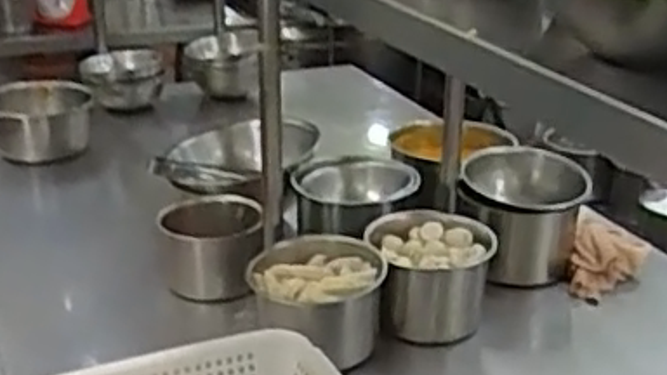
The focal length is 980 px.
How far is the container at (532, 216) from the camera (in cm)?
132.8
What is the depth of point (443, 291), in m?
1.129
